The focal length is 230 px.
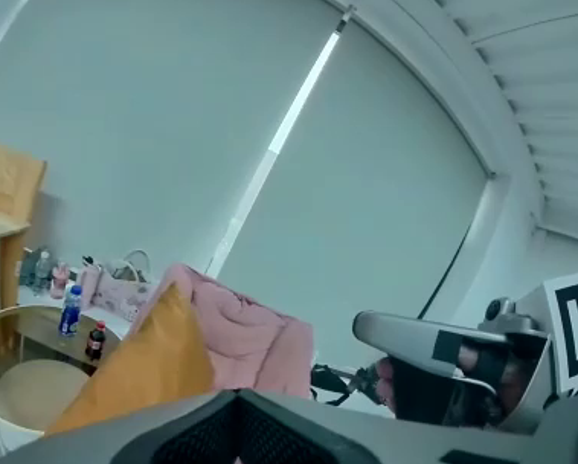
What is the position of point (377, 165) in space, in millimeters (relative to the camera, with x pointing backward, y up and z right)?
(-1415, 402, 531)

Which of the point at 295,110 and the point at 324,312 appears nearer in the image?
the point at 295,110

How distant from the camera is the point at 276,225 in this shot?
1.231 meters

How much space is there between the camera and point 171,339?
1.434ft

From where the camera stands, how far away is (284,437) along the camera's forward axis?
0.064m

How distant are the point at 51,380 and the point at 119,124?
3.963ft

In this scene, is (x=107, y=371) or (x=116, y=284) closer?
(x=107, y=371)

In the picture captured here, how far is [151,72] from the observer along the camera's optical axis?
0.917 m

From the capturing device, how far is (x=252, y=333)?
0.791 m

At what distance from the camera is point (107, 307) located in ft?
2.798

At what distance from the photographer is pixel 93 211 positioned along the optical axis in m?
0.891

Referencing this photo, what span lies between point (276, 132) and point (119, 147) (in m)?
0.782

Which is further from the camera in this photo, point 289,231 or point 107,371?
point 289,231

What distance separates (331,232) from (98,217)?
125.6cm

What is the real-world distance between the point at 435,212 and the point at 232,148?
4.835ft

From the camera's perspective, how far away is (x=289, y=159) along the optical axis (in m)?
1.214

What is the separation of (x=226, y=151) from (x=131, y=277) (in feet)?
2.604

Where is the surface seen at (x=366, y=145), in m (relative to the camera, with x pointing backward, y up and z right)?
(-1.371, 0.504, 0.458)

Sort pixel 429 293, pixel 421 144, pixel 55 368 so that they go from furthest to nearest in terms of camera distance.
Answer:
pixel 429 293 > pixel 421 144 > pixel 55 368

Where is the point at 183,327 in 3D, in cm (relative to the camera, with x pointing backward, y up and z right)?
(-49.9, -23.6, -25.9)

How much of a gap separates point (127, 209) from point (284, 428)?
121.1 centimetres

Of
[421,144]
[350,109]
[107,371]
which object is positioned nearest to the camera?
[107,371]

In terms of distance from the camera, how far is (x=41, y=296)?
25.55 inches
